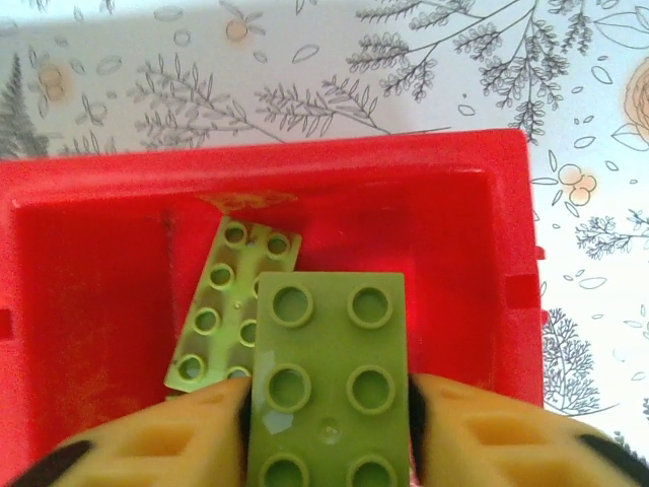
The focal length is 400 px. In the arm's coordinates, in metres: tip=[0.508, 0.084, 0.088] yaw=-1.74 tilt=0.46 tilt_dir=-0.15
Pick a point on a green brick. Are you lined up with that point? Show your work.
Green brick: pixel (328, 426)
Going straight down, the gripper lands at: (332, 394)
Offset right in the picture ≈ -0.001 m
Offset up in the picture ≈ -0.001 m
Picture right, in the arm's axes = (cos(yaw), sin(yaw)) = (cos(-1.74), sin(-1.74)) = (-0.168, -0.986)
Picture up, in the arm's axes = (-sin(yaw), cos(yaw)) = (0.986, -0.168)
Move = offset right * picture right + offset up * picture up = -0.001 * (-0.168, -0.986) + (-0.001) * (0.986, -0.168) = (-0.001, 0.001) m
Goal = tip + move = (0.508, 0.084) + (-0.001, 0.001) = (0.507, 0.085) m
Distance to move = sqrt((-0.001)^2 + 0.001^2) = 0.001 m
Lined up (within 0.02 m)? 0.001 < 0.02, so yes
